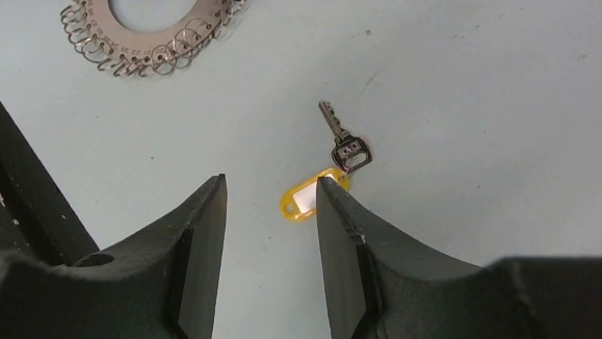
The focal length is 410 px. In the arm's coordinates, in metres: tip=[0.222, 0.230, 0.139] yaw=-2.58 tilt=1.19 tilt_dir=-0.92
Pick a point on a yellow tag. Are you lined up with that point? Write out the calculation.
Yellow tag: pixel (297, 203)
Where the gripper would land, going straight down: (314, 217)
Error right in the picture ≈ -0.011 m
Error up in the picture ≈ 0.009 m
Picture right, in the arm's axes = (cos(yaw), sin(yaw)) = (cos(-2.58), sin(-2.58)) = (-0.846, -0.533)
Picture up, in the arm's axes = (-sin(yaw), cos(yaw)) = (0.533, -0.846)
Move = error right * picture right + error up * picture up = -0.011 * (-0.846, -0.533) + 0.009 * (0.533, -0.846) = (0.014, -0.002) m
Goal = tip + move = (0.222, 0.230) + (0.014, -0.002) = (0.236, 0.228) m
Distance to move = sqrt(0.014^2 + (-0.002)^2) = 0.014 m
Lined up (within 0.02 m)? 0.014 < 0.02, so yes
